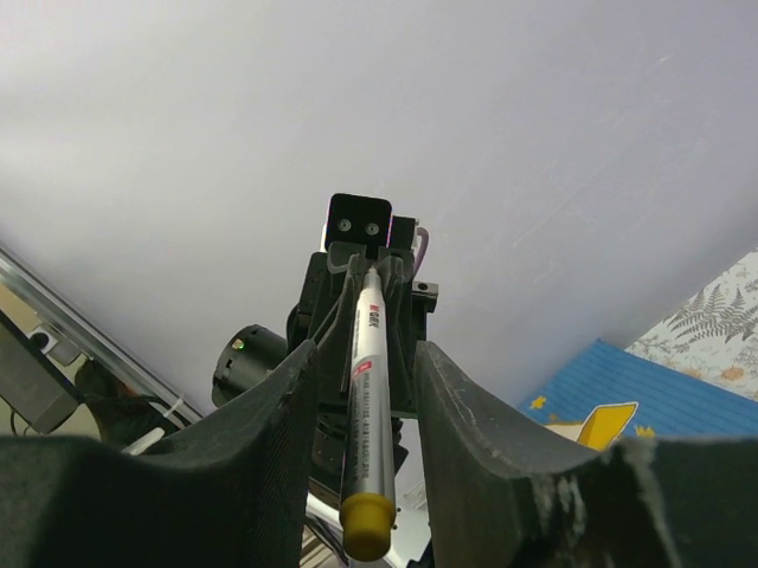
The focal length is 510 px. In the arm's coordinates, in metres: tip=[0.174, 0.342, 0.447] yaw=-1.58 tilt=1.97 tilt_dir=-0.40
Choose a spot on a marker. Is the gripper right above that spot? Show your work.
Marker: pixel (368, 470)
Going straight down, the gripper lands at: (369, 352)
Error right in the picture ≈ -0.001 m
Error up in the picture ≈ -0.051 m
Picture right, in the arm's axes = (cos(yaw), sin(yaw)) = (cos(-1.58), sin(-1.58)) = (-0.009, -1.000)
Picture up, in the arm's axes = (-sin(yaw), cos(yaw)) = (1.000, -0.009)
Move = error right × picture right + error up × picture up = -0.001 × (-0.009, -1.000) + (-0.051) × (1.000, -0.009) = (-0.051, 0.001) m
Target = tip + move = (0.174, 0.342) + (-0.051, 0.001) = (0.123, 0.343) m
Length of the move = √((-0.051)² + 0.001²) = 0.051 m
Lined up (within 0.02 m)? 0.051 ≥ 0.02, so no
